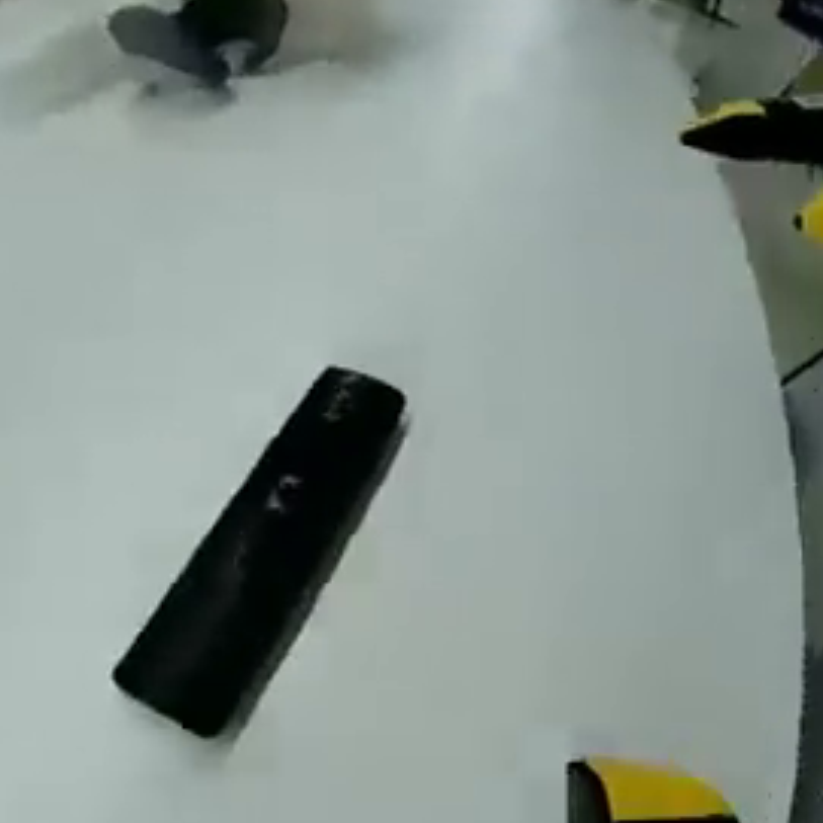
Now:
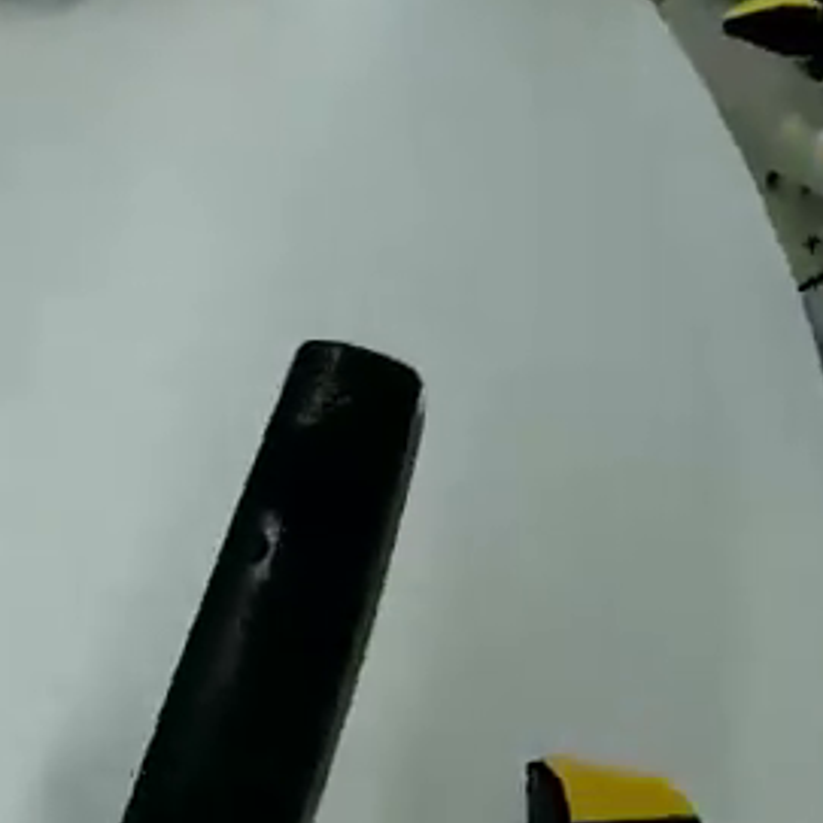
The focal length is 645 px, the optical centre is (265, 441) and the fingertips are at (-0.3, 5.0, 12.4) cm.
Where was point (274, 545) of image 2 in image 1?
[290, 488]
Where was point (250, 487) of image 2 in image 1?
[264, 460]
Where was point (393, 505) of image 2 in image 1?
[373, 480]
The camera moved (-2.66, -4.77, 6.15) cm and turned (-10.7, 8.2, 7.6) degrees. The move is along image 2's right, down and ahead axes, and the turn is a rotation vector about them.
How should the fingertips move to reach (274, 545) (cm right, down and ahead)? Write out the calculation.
Same point in image 1: (290, 488)
Lens distortion: small
Corrected for the turn = (290, 488) rotated by (10.7, -8.2, -7.6) degrees = (195, 370)
Disparity in y = 370 - 545 = -175 px
Pixels from centre = 370 - 441 = -71 px
Depth = (focal length × move down - pixels from centre × move ahead) / disparity = (645 × (-4.77) - (-71) × 6.15) / (-175) = (-3076.65 - (-436.65)) / (-175) = -2640 / (-175) = 15.1 cm
Right of the camera = (x - centre x) × depth / focal length = (274 - 265) × 15.1 / 645 = 0.2 cm
Down from the camera = (y - centre y) × depth / focal length = (545 - 441) × 15.1 / 645 = 2.4 cm
From the fingertips = (right, down, depth) - fingertips = (0.2, 2.4, 15.1) - (-0.3, 5.0, 12.4) = (0.5, -2.6, 2.7) cm
Between the fingers? no
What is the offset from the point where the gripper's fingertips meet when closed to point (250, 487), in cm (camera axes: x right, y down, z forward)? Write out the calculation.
Same point in image 1: (264, 460)
Lens distortion: small
Corrected for the turn = (264, 460) rotated by (10.7, -8.2, -7.6) degrees = (165, 345)
Disparity in y = 345 - 487 = -142 px
Pixels from centre = 345 - 441 = -96 px
Depth = (focal length × move down - pixels from centre × move ahead) / disparity = (645 × (-4.77) - (-96) × 6.15) / (-142) = (-3076.65 - (-590.4)) / (-142) = -2486.25 / (-142) = 17.5 cm
Right of the camera = (x - centre x) × depth / focal length = (250 - 265) × 17.5 / 645 = -0.4 cm
Down from the camera = (y - centre y) × depth / focal length = (487 - 441) × 17.5 / 645 = 1.2 cm
From the fingertips = (right, down, depth) - fingertips = (-0.4, 1.2, 17.5) - (-0.3, 5.0, 12.4) = (-0.1, -3.8, 5.1) cm
Between the fingers? no
